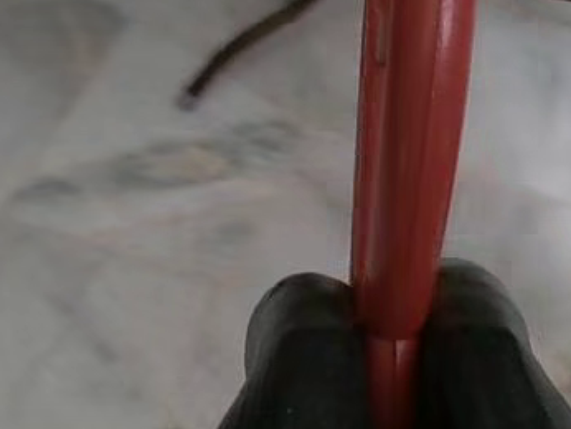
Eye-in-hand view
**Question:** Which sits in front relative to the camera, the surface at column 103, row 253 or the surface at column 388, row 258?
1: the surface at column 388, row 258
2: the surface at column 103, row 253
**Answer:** 1

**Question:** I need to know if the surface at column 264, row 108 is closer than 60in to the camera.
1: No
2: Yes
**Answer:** 2

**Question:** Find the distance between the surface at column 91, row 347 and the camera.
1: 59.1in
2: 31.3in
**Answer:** 2

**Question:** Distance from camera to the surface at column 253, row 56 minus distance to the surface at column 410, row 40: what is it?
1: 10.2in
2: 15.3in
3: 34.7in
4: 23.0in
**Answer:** 3

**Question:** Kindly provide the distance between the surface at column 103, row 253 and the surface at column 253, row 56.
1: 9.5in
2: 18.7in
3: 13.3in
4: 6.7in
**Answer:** 3

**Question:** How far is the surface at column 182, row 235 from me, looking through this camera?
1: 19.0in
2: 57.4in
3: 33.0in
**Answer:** 3

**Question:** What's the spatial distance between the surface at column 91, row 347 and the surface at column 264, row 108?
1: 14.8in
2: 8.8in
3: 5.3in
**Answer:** 1

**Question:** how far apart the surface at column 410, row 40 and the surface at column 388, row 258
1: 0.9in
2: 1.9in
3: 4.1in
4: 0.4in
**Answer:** 1

